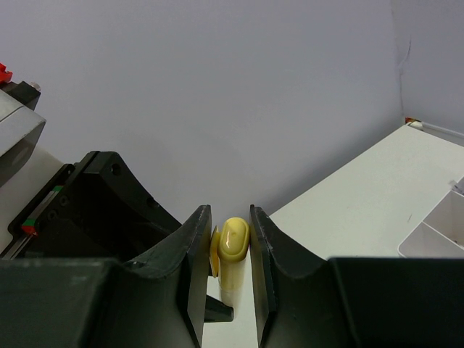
How far is the fingertip position from the yellow cap at pixel <234, 242>, in centimeters?
2.4 centimetres
